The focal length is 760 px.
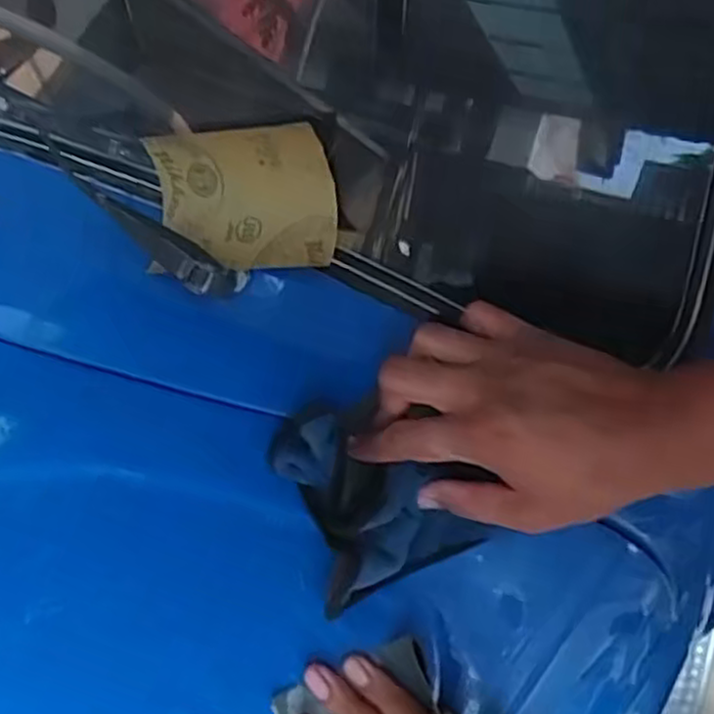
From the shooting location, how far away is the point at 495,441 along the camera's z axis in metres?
0.406

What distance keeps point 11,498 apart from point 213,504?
0.456 ft

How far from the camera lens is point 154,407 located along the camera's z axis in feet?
1.717

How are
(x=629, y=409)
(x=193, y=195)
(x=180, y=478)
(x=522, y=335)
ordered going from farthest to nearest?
(x=193, y=195) > (x=180, y=478) > (x=522, y=335) > (x=629, y=409)

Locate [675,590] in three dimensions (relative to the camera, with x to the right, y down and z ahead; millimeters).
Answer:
(213, 156, 508)

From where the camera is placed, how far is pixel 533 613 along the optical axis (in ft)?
1.546

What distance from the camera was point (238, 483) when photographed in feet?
1.632

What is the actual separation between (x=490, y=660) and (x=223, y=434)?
223 mm

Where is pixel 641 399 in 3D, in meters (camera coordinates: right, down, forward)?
(0.151, 0.023, 0.403)

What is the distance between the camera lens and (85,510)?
1.648 feet

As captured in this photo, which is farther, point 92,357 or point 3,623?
point 92,357

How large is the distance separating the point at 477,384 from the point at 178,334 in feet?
0.764

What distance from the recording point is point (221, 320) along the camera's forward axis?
535mm

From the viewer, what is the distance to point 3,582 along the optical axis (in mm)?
491

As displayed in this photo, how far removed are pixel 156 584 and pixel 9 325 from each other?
0.224m

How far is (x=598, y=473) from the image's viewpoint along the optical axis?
402 millimetres

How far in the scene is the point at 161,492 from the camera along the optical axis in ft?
1.640

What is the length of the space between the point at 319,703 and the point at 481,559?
13.1cm

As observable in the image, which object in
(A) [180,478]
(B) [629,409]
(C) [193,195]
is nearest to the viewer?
(B) [629,409]

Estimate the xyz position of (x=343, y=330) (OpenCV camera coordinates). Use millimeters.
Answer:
(-9, -18, 519)

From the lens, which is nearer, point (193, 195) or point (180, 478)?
point (180, 478)

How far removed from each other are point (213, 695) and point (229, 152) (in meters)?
0.352
